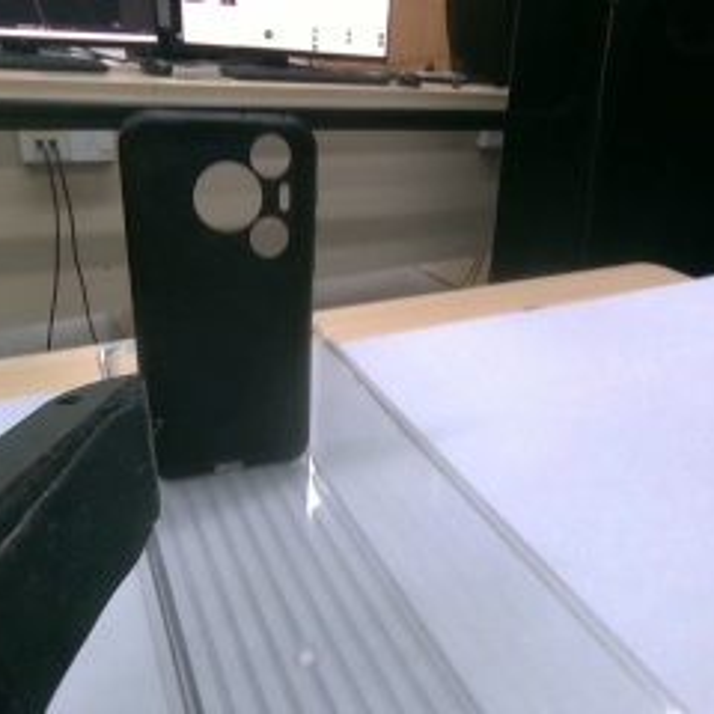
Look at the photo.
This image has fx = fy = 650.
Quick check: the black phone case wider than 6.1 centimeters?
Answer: yes
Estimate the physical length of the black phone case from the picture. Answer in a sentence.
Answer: In real life, the black phone case is about 16.3 centimeters long.
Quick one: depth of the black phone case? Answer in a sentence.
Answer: The black phone case sits 28.2 centimeters from the camera.
